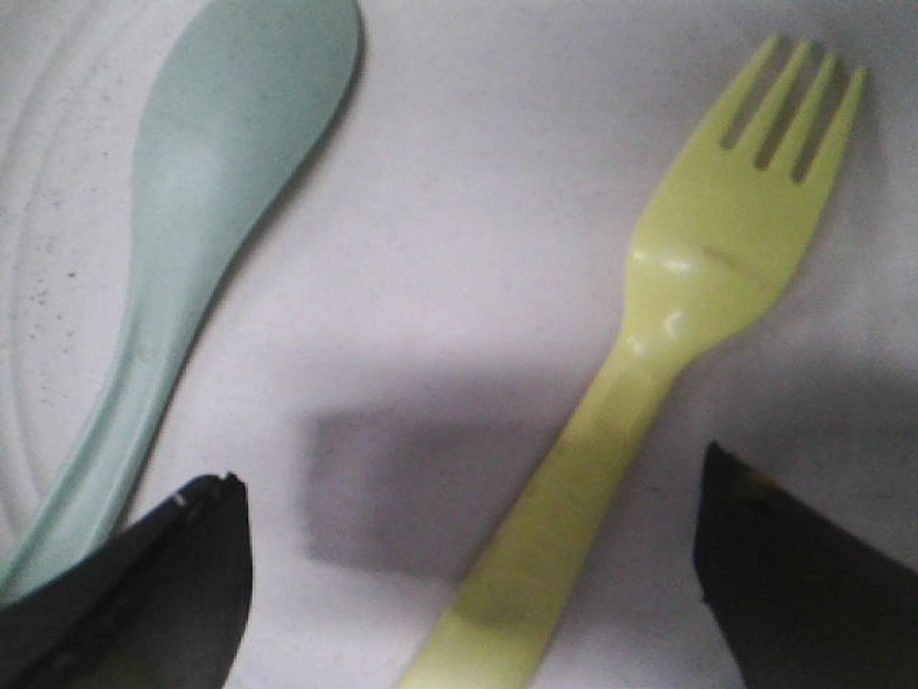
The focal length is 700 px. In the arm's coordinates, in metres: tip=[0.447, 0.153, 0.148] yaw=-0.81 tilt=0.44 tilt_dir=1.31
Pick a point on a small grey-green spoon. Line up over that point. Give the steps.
Small grey-green spoon: pixel (250, 86)
Going straight down, the gripper lands at: (496, 494)
Offset right in the picture ≈ -0.038 m
Offset up in the picture ≈ 0.076 m
Picture right, in the arm's axes = (cos(yaw), sin(yaw)) = (cos(-0.81), sin(-0.81)) = (0.689, -0.724)
Picture up, in the arm's axes = (-sin(yaw), cos(yaw)) = (0.724, 0.689)
Move = offset right * picture right + offset up * picture up = -0.038 * (0.689, -0.724) + 0.076 * (0.724, 0.689) = (0.029, 0.080) m
Target = tip + move = (0.447, 0.153) + (0.029, 0.080) = (0.476, 0.233) m
Length of the move = sqrt(0.029^2 + 0.080^2) = 0.085 m
Lined up before the move (within 0.02 m)? 0.085 >= 0.02, so no
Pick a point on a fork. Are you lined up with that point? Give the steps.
Fork: pixel (727, 221)
Going straight down, the gripper lands at: (496, 494)
Offset right in the picture ≈ 0.043 m
Offset up in the picture ≈ 0.048 m
Picture right, in the arm's axes = (cos(yaw), sin(yaw)) = (cos(-0.81), sin(-0.81)) = (0.689, -0.724)
Picture up, in the arm's axes = (-sin(yaw), cos(yaw)) = (0.724, 0.689)
Move = offset right * picture right + offset up * picture up = 0.043 * (0.689, -0.724) + 0.048 * (0.724, 0.689) = (0.064, 0.002) m
Target = tip + move = (0.447, 0.153) + (0.064, 0.002) = (0.511, 0.155) m
Length of the move = sqrt(0.064^2 + 0.002^2) = 0.064 m
Lined up (within 0.02 m)? 0.064 >= 0.02, so no
